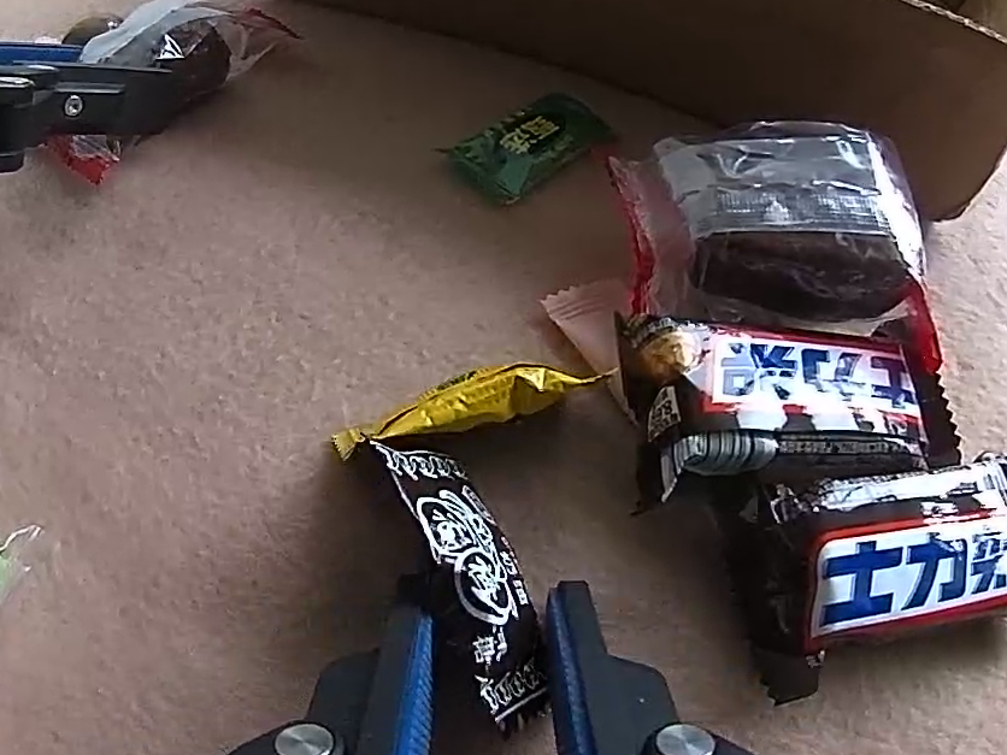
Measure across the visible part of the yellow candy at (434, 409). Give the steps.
Actual size ~ 4.9 cm
Edges: (335, 434), (578, 375)
Size in the image = sqrt((578 - 335)**2 + (434 - 375)**2) = 250 px
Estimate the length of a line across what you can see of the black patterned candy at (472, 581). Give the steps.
Actual size ~ 4.8 cm
Edges: (415, 449), (530, 712)
Size in the image = sqrt((530 - 415)**2 + (712 - 449)**2) = 287 px
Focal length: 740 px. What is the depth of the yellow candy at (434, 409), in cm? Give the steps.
Depth = focal length * actual size / size in the image = 740 * 4.9 / 250 = 14.5 cm
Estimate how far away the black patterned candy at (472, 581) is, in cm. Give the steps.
Depth = focal length * actual size / size in the image = 740 * 4.8 / 287 = 12.4 cm
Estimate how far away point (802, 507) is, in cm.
11.6
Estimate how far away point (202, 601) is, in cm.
12.8
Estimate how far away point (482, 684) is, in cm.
10.8
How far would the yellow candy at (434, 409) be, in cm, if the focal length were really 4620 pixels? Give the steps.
Depth = focal length * actual size / size in the image = 4620 * 4.9 / 250 = 90.6 cm
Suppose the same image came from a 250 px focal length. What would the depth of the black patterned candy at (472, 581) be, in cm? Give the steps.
Depth = focal length * actual size / size in the image = 250 * 4.8 / 287 = 4.2 cm
